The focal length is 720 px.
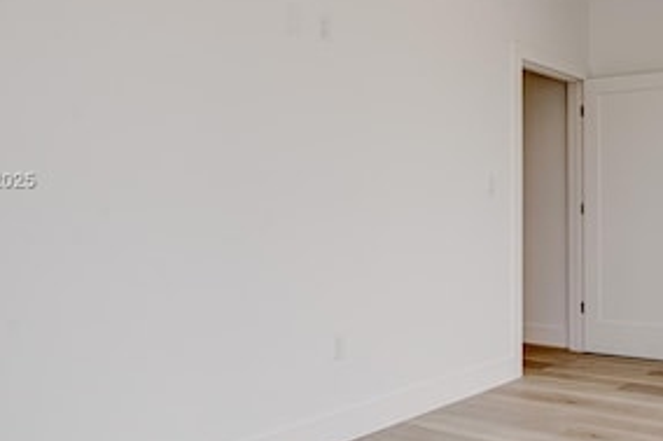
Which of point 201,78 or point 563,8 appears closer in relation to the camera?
point 201,78

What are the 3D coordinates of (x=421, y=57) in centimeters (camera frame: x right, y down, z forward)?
(50, -89, 390)

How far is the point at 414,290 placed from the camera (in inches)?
153

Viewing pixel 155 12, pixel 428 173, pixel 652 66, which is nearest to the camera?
pixel 155 12

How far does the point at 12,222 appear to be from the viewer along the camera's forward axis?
2.48 meters

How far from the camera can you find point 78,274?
2.63m

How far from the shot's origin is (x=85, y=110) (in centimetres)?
263

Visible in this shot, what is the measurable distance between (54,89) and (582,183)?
12.9 feet

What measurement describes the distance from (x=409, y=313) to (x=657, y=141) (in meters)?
2.45

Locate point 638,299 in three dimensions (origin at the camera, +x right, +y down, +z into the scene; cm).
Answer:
(226, 59, 505)

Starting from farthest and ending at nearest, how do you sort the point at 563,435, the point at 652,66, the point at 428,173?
the point at 652,66 > the point at 428,173 > the point at 563,435

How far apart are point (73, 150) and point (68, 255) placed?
344 mm

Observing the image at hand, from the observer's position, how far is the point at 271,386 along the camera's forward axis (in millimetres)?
3201

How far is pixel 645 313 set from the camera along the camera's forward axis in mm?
5012

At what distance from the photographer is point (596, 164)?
522 cm

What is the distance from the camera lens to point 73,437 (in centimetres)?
263

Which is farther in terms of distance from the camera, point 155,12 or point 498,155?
point 498,155

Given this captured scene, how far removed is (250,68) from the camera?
309 centimetres

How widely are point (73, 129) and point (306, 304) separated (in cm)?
124

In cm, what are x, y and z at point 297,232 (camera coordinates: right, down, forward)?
(-13, 5, 329)

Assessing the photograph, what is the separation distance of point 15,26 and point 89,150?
1.44 feet

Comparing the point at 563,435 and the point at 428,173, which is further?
the point at 428,173

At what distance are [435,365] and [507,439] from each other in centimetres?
74
